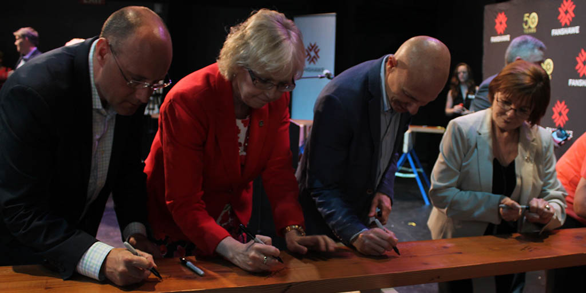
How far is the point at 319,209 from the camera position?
1702mm

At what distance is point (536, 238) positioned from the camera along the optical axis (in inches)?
78.1

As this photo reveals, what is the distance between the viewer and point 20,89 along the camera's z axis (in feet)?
3.89

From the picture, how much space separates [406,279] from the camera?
152cm

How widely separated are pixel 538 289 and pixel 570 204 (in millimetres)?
1302

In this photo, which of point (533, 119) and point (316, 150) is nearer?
point (316, 150)

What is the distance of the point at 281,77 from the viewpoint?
1.42m

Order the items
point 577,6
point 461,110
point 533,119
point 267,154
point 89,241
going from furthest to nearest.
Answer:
point 461,110 → point 577,6 → point 533,119 → point 267,154 → point 89,241

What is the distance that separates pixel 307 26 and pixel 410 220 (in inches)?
154

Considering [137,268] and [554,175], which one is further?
[554,175]

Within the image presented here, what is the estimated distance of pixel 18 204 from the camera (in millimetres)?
1197

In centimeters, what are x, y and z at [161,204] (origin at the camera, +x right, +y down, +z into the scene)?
(-48, 21, 166)

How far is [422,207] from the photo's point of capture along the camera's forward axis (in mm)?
5746

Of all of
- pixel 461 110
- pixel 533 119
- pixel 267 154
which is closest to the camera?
pixel 267 154

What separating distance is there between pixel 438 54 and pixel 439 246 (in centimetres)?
77

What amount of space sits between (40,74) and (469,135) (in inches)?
66.6

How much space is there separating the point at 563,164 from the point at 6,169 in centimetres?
252

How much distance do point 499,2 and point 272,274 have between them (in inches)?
263

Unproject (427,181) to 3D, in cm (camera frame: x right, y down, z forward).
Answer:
(193, 50, 648)

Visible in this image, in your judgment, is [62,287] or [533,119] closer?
[62,287]

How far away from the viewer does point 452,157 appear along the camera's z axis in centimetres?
203

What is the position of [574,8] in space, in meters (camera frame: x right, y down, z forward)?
(2.97, -1.46, 4.77)

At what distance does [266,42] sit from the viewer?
138 centimetres
